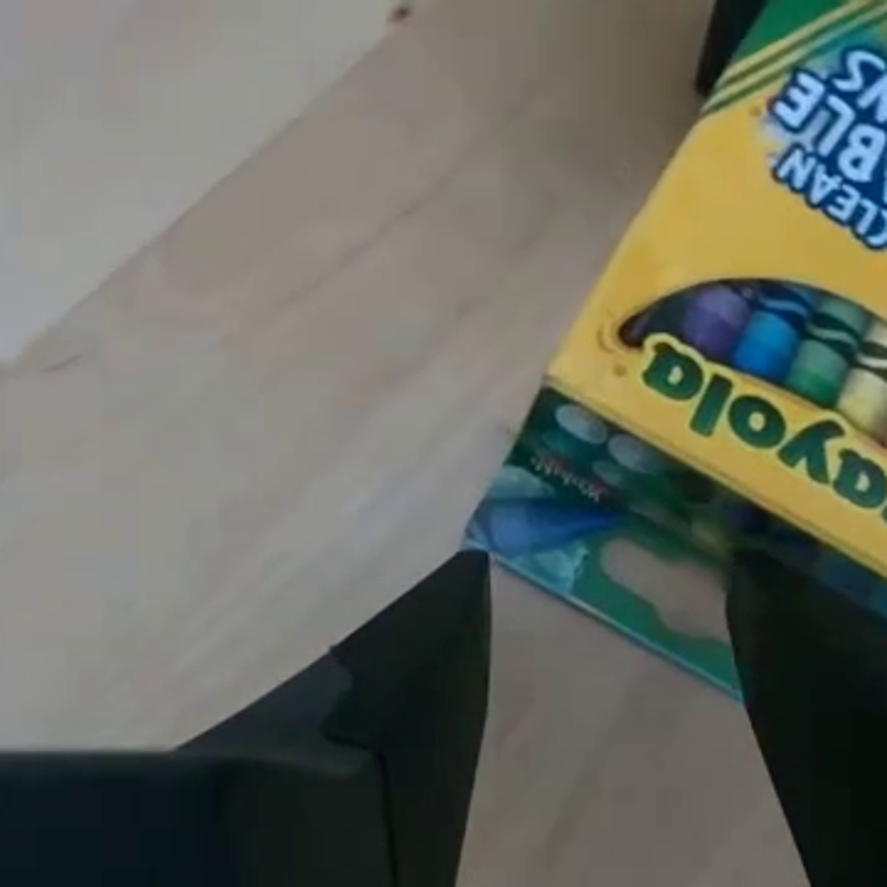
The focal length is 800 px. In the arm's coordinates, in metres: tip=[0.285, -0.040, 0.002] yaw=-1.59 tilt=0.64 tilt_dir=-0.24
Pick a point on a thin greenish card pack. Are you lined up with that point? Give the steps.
Thin greenish card pack: at (646, 533)
Going straight down, the gripper lands at: (605, 593)
Error right in the picture ≈ 0.006 m
Error up in the picture ≈ 0.008 m
Picture right, in the arm's axes = (cos(yaw), sin(yaw)) = (cos(-1.59), sin(-1.59)) = (-0.019, -1.000)
Picture up, in the arm's axes = (-sin(yaw), cos(yaw)) = (1.000, -0.019)
Move = error right * picture right + error up * picture up = 0.006 * (-0.019, -1.000) + 0.008 * (1.000, -0.019) = (0.008, -0.006) m
New position = tip + move = (0.285, -0.040) + (0.008, -0.006) = (0.293, -0.046) m
Length of the move = sqrt(0.008^2 + (-0.006)^2) = 0.010 m
Lined up (within 0.02 m)? 0.010 < 0.02, so yes
